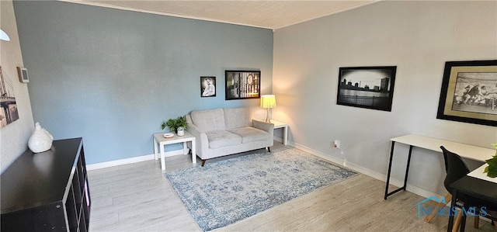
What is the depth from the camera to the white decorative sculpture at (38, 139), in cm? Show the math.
Edge pixels: (37, 122), (37, 153)
True size parallel to the image plane ≈ 28.6 cm
Size in pixels = 153 - 122 = 31 px
Focal length ≈ 230 px
Depth = focal length × true size / size in pixels = 230 × 28.6 / 31 = 212.2 cm
